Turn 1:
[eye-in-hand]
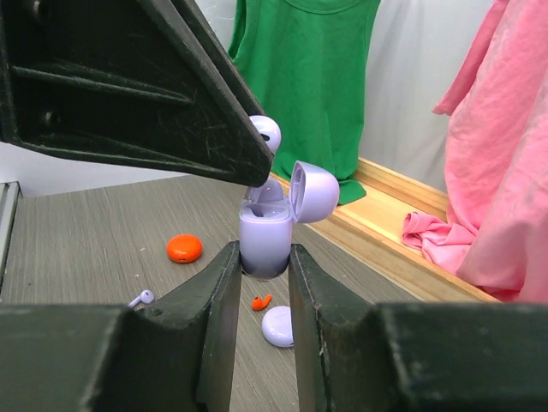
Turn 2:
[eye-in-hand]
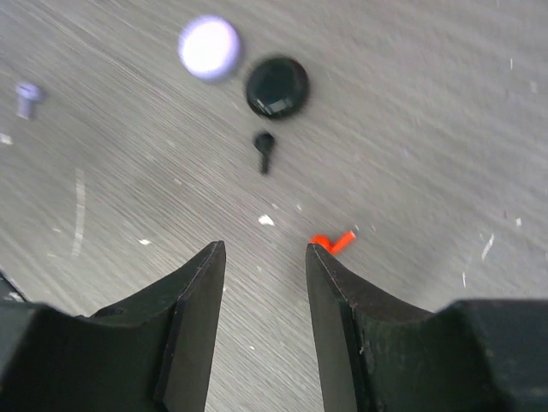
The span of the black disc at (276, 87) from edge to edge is 47 mm.
